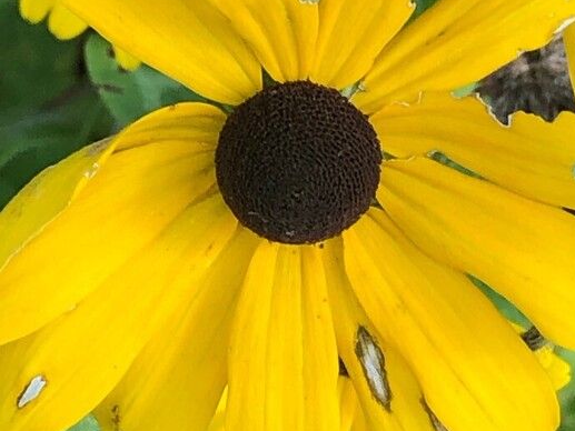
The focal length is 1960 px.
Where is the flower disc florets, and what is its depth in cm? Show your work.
Location: (298, 162)
Edge pixels: (216, 152), (379, 172)
Size in pixels = √((379 - 216)² + (172 - 152)²) = 164 px
Physical size ≈ 1.6 cm
Distance from the camera = focal length × physical size / size in pixels = 1960 × 1.6 / 164 = 19.1 cm
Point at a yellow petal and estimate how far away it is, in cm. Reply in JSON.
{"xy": [455, 349], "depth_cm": 19.5}
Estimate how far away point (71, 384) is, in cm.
18.9
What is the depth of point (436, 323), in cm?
19.6
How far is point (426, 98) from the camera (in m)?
0.188
